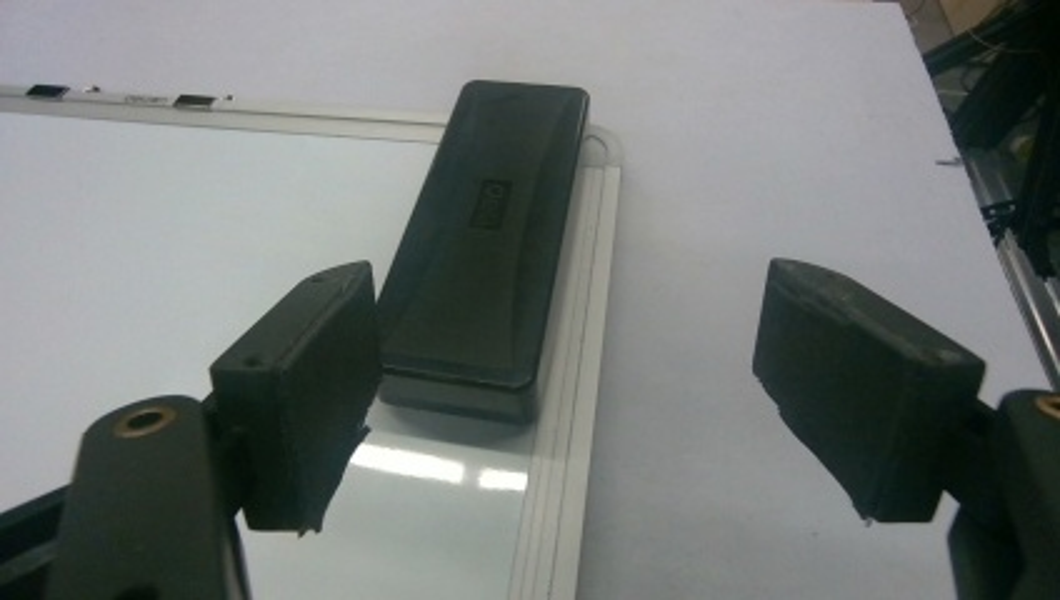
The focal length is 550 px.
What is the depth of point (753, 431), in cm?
16.8
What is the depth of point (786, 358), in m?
0.09
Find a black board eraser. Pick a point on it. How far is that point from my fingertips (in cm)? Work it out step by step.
Where the fingertips would meet: pixel (572, 331), depth: about 11.2 cm
Black board eraser: pixel (466, 298), depth: about 15.7 cm
Forward = object depth - fingertip depth = 15.7 - 11.2 = 4.5 cm
Right of the fingertips: about -2.7 cm
Down from the fingertips: about -0.7 cm
Distance = sqrt(forward^2 + right^2 + down^2) = sqrt(4.5^2 + (-2.7)^2 + (-0.7)^2) = 5.3 cm
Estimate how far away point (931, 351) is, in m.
0.07
